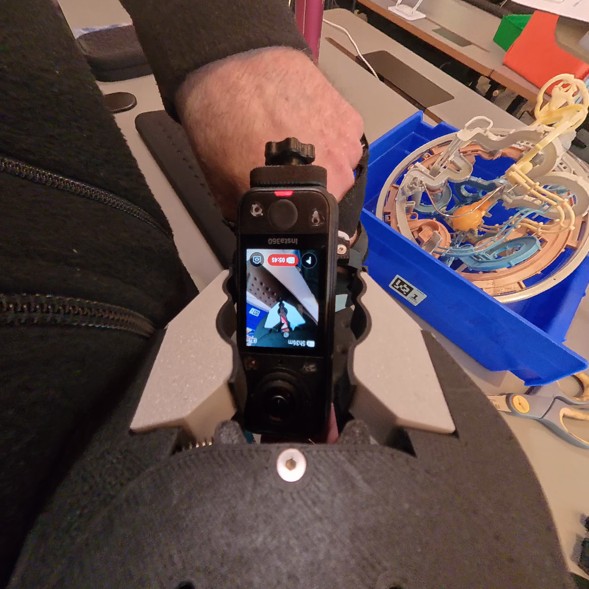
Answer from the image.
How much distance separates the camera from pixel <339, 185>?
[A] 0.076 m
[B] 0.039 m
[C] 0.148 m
C
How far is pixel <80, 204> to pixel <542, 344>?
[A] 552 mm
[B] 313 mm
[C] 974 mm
B
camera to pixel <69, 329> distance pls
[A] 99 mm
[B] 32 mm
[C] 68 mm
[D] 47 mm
C
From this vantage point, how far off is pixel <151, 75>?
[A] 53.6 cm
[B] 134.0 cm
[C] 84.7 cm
A
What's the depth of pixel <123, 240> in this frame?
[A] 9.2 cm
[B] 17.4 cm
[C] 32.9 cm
A
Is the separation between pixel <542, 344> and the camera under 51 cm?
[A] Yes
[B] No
A
